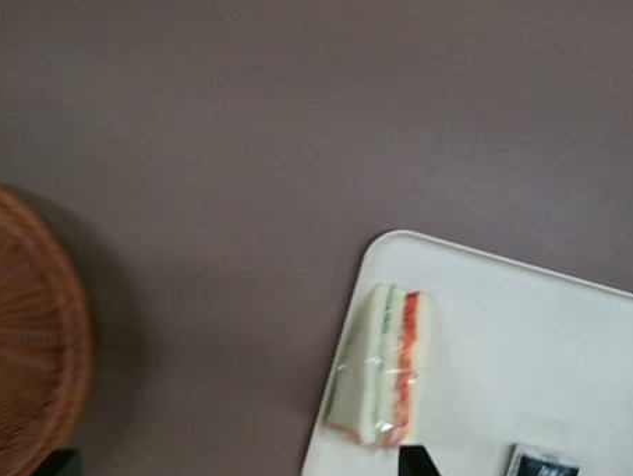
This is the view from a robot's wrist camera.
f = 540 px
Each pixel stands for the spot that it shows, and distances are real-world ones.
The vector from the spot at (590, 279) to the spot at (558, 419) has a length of 13.1 cm.
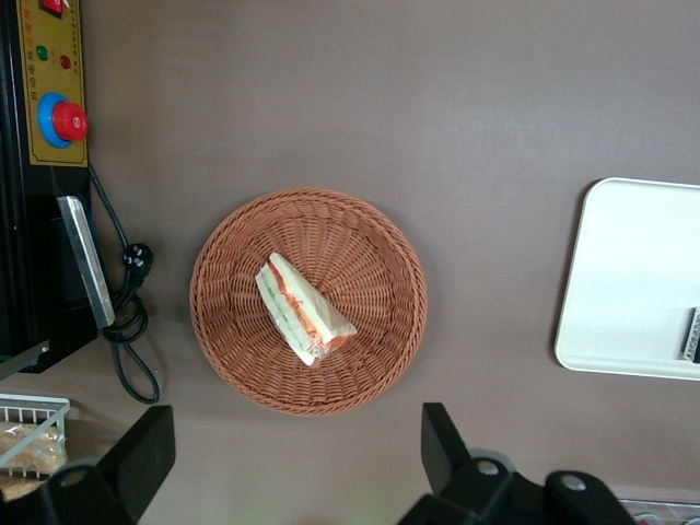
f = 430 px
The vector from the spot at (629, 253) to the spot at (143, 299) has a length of 66.0 cm.
